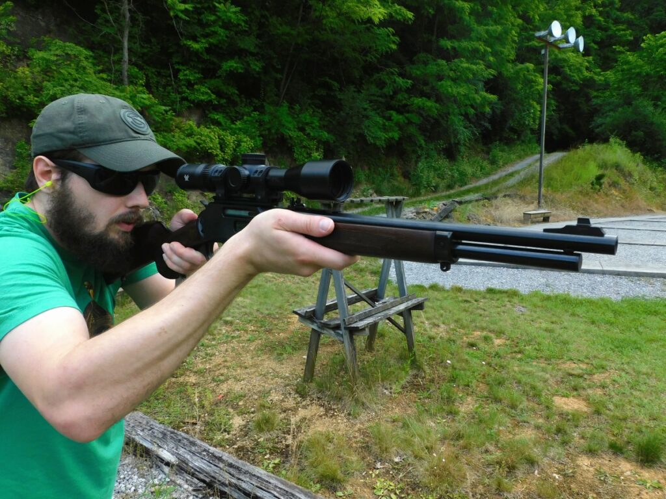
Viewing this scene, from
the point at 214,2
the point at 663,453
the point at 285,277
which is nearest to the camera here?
the point at 663,453

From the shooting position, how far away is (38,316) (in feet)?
3.70

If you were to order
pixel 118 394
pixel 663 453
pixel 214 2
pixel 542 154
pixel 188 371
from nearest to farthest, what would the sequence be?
1. pixel 118 394
2. pixel 663 453
3. pixel 188 371
4. pixel 214 2
5. pixel 542 154

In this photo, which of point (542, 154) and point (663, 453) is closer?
point (663, 453)

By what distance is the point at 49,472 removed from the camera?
1477 mm

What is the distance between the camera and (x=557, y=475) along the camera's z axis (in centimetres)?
349

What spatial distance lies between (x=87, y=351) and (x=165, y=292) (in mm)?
1212

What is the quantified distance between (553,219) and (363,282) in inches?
410

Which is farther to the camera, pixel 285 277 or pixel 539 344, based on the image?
pixel 285 277

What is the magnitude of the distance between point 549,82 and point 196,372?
119ft

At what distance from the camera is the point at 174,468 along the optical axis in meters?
3.32

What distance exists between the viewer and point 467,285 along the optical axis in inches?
349

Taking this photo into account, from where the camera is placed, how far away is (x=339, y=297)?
15.5 ft

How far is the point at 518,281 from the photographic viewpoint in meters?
9.16

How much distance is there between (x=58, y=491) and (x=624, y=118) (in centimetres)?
3281

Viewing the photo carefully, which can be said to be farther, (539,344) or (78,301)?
(539,344)

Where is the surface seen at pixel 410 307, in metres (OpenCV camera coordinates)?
(0.98, 0.73, 5.42)

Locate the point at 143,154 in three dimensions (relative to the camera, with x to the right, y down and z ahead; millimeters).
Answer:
(-733, -366, 1659)

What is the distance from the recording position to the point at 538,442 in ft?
12.6

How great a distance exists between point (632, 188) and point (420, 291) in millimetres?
17860

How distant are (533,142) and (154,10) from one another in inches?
1216

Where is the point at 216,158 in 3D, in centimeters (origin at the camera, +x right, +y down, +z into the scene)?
(-366, -284, 1344)

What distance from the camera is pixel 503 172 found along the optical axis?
91.9 ft
